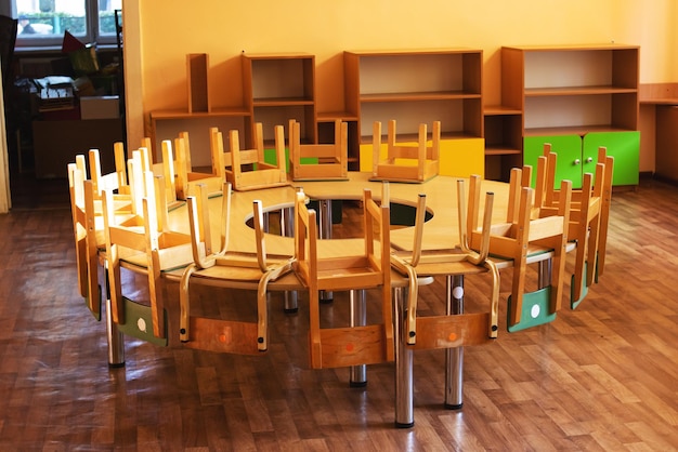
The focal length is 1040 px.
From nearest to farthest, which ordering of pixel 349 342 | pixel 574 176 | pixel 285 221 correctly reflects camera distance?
1. pixel 349 342
2. pixel 285 221
3. pixel 574 176

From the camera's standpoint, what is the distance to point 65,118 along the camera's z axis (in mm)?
10070

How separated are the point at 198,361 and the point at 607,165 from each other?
2.03 meters

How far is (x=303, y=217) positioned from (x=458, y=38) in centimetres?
520

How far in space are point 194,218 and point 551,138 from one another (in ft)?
17.0

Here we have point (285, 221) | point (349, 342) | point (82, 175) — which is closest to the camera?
point (349, 342)

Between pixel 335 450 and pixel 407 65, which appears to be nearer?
pixel 335 450

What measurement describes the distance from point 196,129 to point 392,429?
15.8 feet

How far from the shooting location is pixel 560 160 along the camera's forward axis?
334 inches

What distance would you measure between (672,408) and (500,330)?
1.18 meters

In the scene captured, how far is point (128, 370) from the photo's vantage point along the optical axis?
4.70 m

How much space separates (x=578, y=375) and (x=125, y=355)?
2082 mm

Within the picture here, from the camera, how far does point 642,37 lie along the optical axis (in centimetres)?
893

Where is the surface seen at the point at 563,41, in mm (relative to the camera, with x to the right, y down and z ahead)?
(1898, -1560, 8789)

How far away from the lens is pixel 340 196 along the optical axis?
525 cm

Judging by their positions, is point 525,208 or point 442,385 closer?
point 525,208

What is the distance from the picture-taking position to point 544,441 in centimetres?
386

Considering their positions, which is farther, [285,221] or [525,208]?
[285,221]

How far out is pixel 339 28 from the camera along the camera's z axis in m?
8.41

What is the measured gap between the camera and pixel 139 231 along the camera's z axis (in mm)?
4078

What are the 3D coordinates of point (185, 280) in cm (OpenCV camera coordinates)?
(-55, 20, 376)

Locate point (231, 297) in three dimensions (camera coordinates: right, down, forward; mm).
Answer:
(-613, 410, 5918)

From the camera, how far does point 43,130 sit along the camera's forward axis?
32.0 feet
